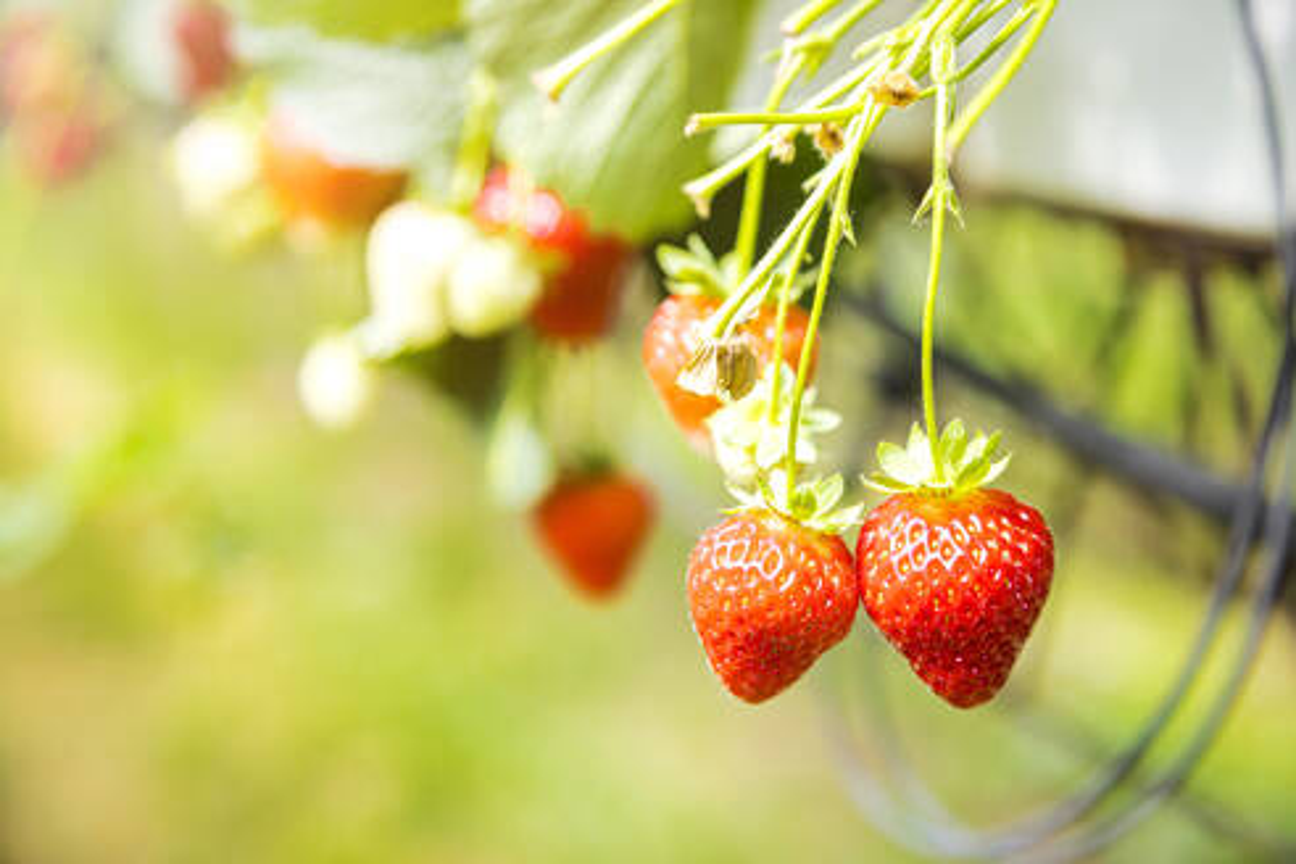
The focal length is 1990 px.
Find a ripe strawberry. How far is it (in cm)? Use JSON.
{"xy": [957, 586], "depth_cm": 37.3}
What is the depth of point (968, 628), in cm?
37.8
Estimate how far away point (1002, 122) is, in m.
0.54
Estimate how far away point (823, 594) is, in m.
0.38
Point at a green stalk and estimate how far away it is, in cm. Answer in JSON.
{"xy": [939, 241], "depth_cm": 33.6}
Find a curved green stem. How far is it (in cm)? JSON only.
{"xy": [828, 259], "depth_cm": 34.9}
